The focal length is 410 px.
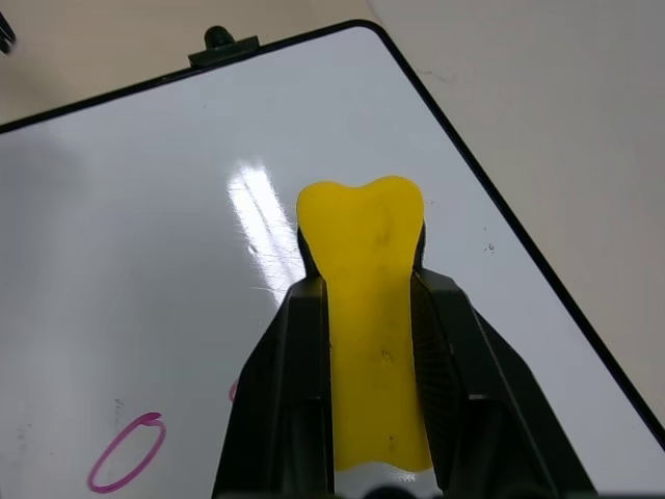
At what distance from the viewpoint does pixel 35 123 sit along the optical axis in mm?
159

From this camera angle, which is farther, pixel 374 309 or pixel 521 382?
pixel 374 309

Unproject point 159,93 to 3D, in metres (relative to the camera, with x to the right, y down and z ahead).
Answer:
(-0.067, -0.062, 0.162)

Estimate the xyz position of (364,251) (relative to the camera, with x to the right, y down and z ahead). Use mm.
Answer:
(9, 0, 100)

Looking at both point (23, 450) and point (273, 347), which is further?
point (23, 450)

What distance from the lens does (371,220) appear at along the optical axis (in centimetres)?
10.2

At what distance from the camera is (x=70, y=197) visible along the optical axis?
0.488 ft

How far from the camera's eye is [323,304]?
0.260 ft

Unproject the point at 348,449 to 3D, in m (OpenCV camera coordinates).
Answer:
(0.004, 0.042, 0.084)

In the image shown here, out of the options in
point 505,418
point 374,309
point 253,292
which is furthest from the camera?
point 253,292

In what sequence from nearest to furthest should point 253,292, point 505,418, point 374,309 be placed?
point 505,418 → point 374,309 → point 253,292

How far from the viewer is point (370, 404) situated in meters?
0.09

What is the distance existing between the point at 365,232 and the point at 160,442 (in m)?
0.09

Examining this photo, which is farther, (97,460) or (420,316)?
(97,460)

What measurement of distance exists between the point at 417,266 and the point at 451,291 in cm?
2.0

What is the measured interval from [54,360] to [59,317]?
14mm

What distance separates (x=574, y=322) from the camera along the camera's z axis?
5.24 inches

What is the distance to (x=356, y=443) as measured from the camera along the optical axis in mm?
85

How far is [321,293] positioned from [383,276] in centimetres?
2.0

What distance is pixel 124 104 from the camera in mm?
162

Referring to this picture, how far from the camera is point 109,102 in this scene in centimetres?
16.3

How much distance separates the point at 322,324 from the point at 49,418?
10.5 centimetres

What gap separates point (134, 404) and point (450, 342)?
107mm
